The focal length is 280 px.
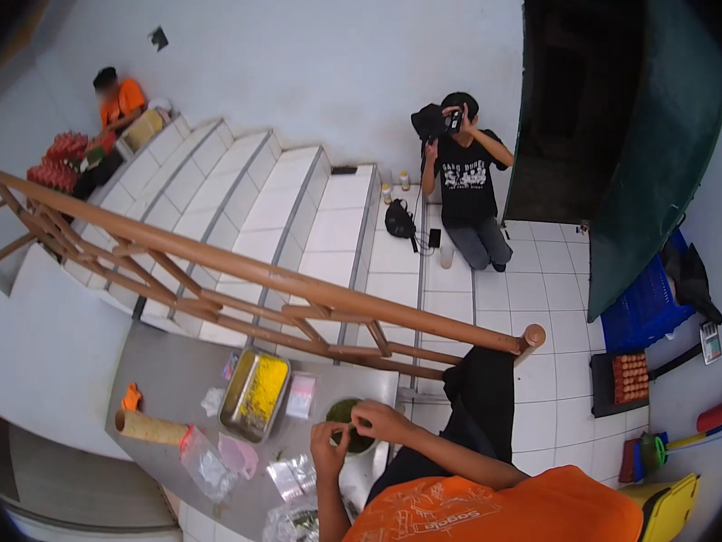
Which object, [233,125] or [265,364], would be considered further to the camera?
[233,125]

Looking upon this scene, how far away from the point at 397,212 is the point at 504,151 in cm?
74.3

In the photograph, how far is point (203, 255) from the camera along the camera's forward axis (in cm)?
48.5

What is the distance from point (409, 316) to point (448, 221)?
1.303 meters

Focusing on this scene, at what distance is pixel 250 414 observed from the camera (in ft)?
2.636

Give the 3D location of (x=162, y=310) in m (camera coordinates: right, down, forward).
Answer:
(-0.808, 0.155, 0.908)

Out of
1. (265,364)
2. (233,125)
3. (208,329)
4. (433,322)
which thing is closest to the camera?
(433,322)

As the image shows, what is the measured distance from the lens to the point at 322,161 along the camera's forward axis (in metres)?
1.641

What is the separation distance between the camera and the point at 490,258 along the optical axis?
59.18 inches

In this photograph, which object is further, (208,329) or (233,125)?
(233,125)

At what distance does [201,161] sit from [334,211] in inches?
35.71

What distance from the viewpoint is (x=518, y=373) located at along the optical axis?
133.0 centimetres

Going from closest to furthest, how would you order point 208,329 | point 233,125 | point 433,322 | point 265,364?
1. point 433,322
2. point 265,364
3. point 208,329
4. point 233,125

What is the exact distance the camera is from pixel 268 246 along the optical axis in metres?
1.225

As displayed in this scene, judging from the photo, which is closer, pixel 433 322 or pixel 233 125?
pixel 433 322

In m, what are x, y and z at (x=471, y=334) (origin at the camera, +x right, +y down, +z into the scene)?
(0.257, 0.146, 0.594)

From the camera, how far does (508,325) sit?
4.888ft

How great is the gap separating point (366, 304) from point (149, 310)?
3.214 ft

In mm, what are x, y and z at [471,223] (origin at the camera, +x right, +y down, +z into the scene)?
(683, -298, 1604)

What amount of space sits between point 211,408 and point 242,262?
655mm

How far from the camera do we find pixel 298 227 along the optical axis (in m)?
1.376

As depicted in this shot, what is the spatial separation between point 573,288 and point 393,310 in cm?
177.3

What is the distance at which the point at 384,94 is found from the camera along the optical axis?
1.545 metres
